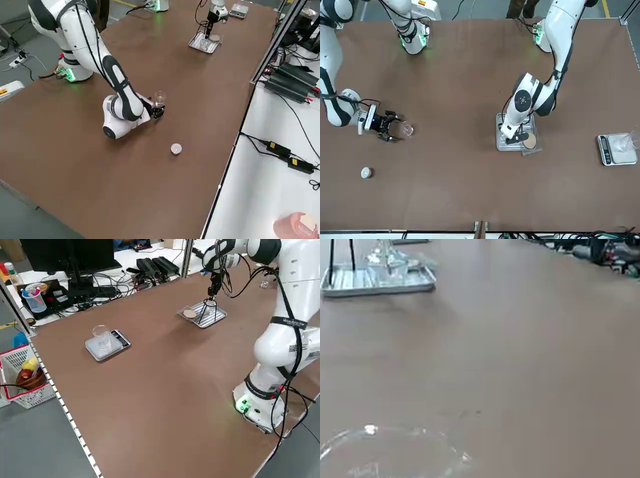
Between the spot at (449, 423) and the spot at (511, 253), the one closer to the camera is the spot at (449, 423).
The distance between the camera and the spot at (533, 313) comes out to 0.627 m.
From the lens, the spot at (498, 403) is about 0.374 m away.
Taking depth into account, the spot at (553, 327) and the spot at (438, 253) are 0.664 m apart.
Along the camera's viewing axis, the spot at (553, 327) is 0.570 m out.
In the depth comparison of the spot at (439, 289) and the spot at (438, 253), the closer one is the spot at (439, 289).
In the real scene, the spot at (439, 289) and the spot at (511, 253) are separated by 0.417 m, point to point.
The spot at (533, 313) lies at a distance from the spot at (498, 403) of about 0.277 m.
